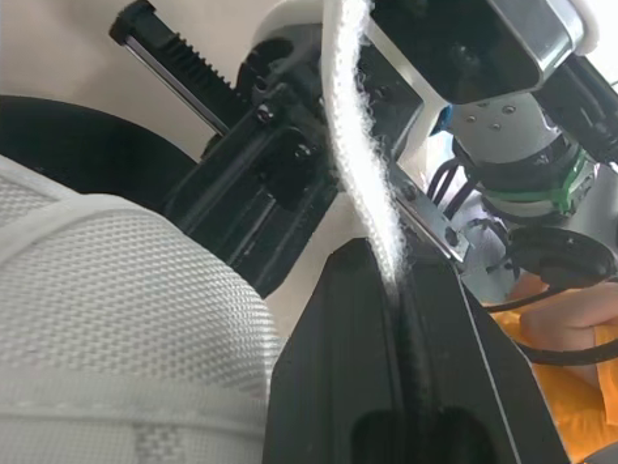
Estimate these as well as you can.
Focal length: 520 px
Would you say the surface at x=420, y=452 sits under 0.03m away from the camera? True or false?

False.

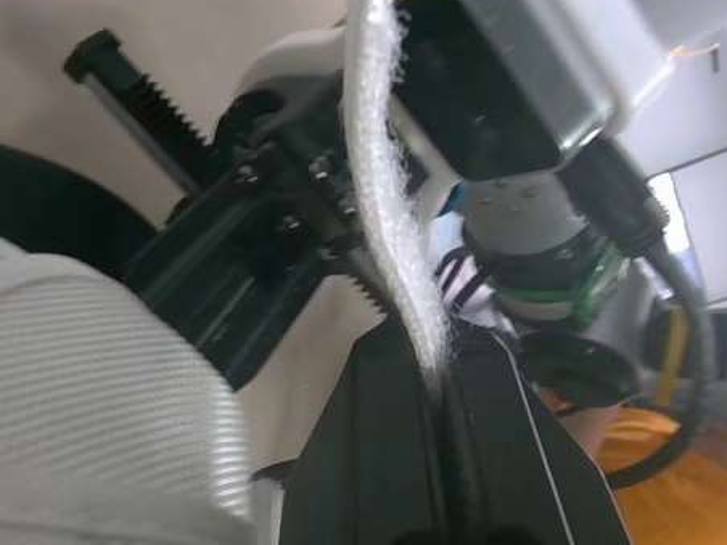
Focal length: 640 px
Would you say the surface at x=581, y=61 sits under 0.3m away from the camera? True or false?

True.

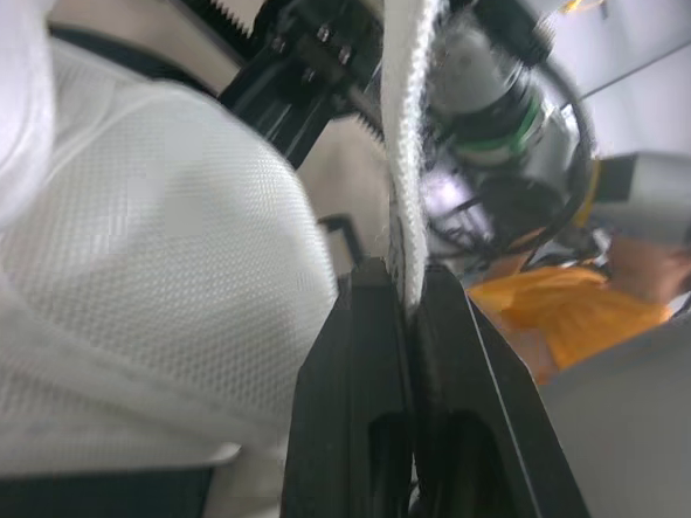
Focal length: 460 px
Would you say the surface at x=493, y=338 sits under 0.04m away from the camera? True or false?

False.

